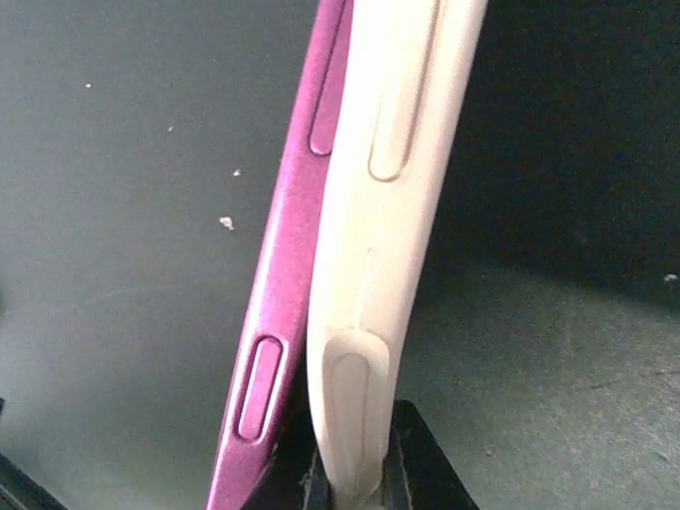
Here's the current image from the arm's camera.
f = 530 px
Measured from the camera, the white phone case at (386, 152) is 5.7 cm away.
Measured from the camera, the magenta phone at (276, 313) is 6.9 cm away.
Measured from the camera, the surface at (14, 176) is 24.7 cm away.
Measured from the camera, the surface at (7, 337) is 31.3 cm away.
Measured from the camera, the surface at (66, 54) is 19.3 cm away.
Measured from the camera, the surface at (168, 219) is 18.6 cm away.
